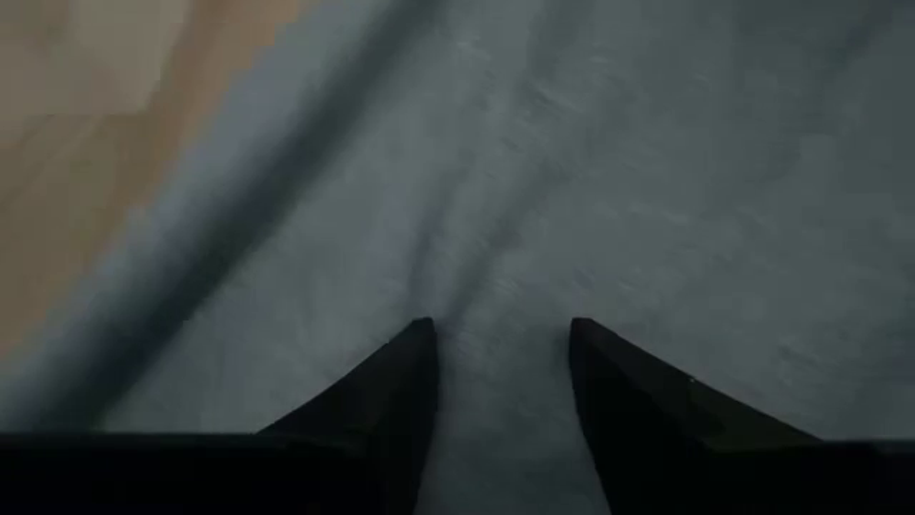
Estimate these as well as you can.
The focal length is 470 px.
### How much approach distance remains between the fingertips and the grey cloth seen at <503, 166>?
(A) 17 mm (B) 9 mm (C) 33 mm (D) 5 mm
C

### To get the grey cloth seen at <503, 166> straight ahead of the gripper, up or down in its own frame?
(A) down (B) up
B

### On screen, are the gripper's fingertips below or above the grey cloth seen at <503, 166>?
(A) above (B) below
B

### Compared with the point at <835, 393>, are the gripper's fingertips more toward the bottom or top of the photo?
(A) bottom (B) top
B

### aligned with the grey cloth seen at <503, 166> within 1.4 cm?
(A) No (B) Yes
A

